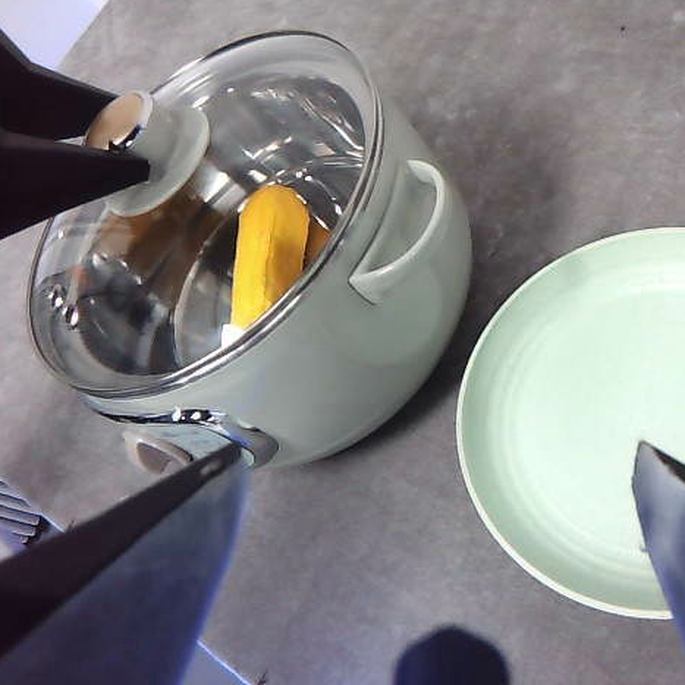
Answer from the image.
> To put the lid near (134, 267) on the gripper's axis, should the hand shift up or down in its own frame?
down
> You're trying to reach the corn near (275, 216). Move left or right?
left
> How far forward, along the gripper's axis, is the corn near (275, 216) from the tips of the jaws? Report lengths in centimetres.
29.6
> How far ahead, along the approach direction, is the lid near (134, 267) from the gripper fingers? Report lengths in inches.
12.0
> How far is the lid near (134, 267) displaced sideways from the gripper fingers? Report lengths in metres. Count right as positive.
-0.200
